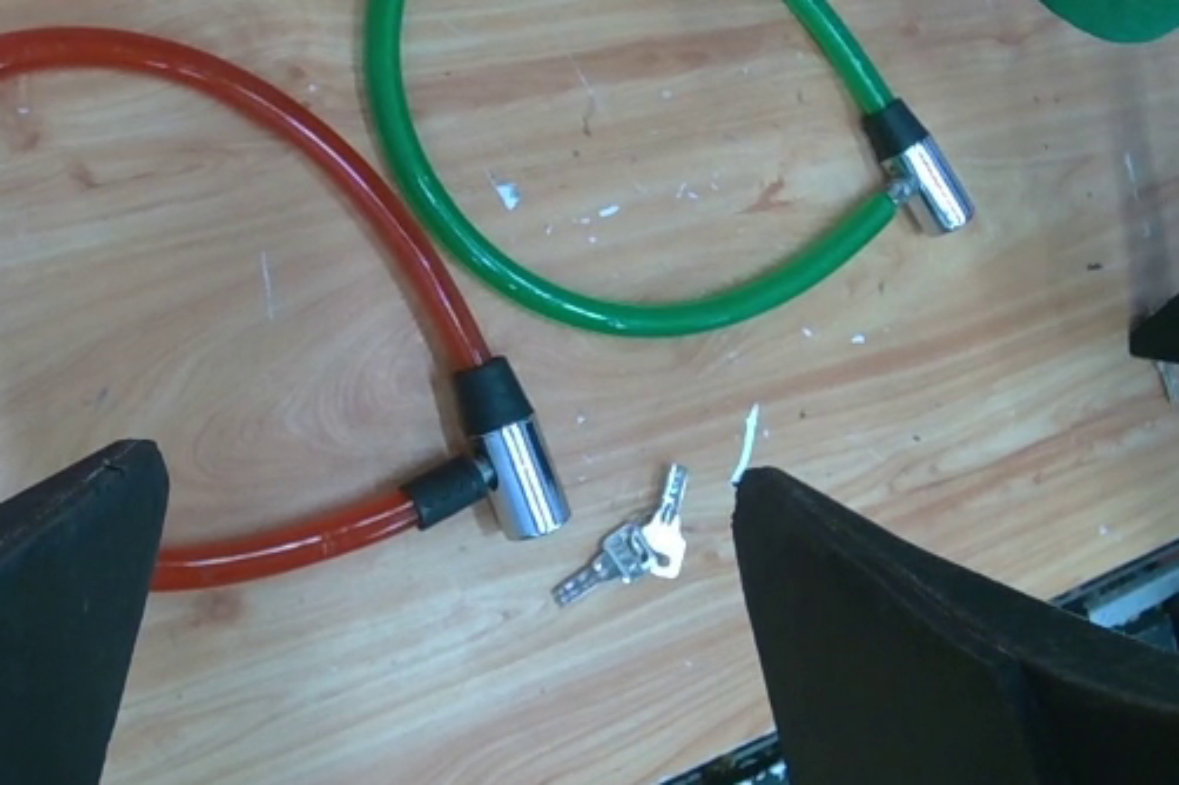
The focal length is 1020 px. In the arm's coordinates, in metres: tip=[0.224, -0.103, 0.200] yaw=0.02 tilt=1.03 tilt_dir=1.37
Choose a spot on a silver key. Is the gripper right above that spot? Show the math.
Silver key: pixel (642, 546)
Spot straight below the gripper: (245, 461)
Offset right in the picture ≈ 0.144 m
Offset up in the picture ≈ -0.029 m
Picture right, in the arm's axes = (cos(yaw), sin(yaw)) = (cos(0.02), sin(0.02)) = (1.000, 0.020)
Picture up, in the arm's axes = (-sin(yaw), cos(yaw)) = (-0.020, 1.000)
Move = offset right × picture right + offset up × picture up = 0.144 × (1.000, 0.020) + (-0.029) × (-0.020, 1.000) = (0.145, -0.026) m
Goal = tip + move = (0.224, -0.103) + (0.145, -0.026) = (0.369, -0.129) m
Distance to move = √(0.145² + (-0.026)²) = 0.147 m
Lined up (within 0.02 m)? 0.147 ≥ 0.02, so no
